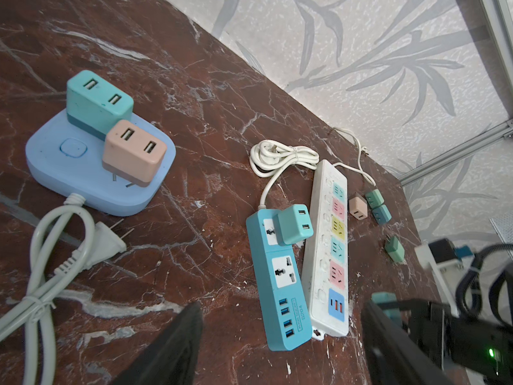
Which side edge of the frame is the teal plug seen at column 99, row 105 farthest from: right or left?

right

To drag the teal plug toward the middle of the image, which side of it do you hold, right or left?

right

